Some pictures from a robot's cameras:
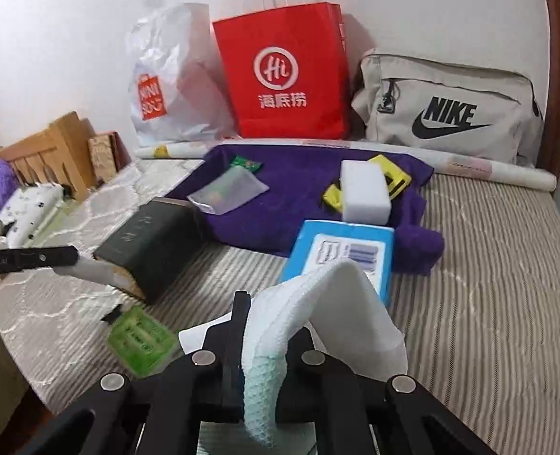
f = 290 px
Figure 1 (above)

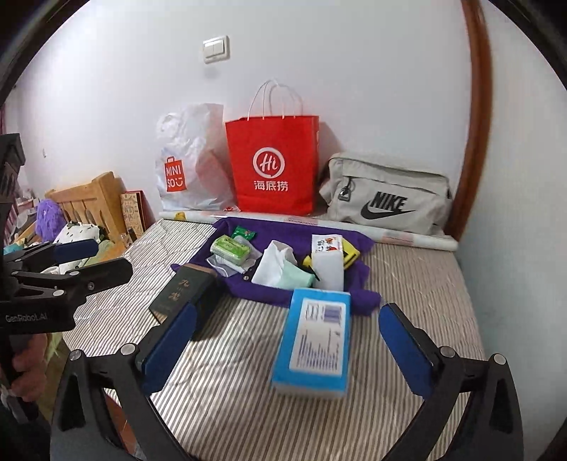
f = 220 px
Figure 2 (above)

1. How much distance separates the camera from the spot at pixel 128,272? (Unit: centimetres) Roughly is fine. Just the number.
12
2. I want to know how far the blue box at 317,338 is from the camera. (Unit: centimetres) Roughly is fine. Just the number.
26
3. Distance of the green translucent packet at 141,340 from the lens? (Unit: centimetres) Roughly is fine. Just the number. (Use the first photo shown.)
24
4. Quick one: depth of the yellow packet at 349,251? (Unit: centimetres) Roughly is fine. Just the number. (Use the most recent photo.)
42
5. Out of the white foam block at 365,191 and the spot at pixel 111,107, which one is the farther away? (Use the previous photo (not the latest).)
spot at pixel 111,107
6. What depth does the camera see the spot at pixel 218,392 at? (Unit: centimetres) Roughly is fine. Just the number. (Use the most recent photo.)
25
